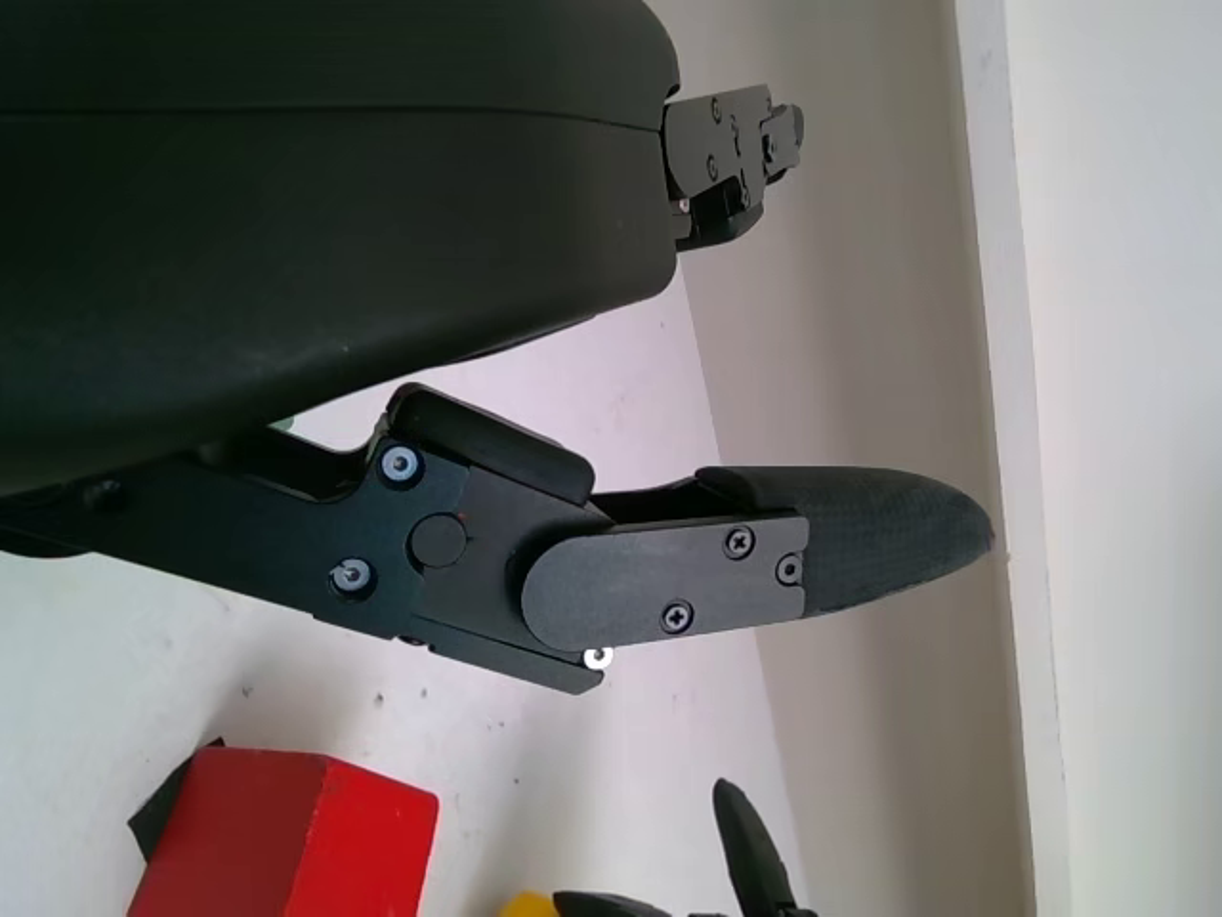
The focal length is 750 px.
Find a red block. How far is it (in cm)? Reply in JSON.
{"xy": [273, 831], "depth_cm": 16.4}
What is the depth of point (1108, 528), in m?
0.541
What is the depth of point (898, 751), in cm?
66.7
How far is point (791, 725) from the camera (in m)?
0.674
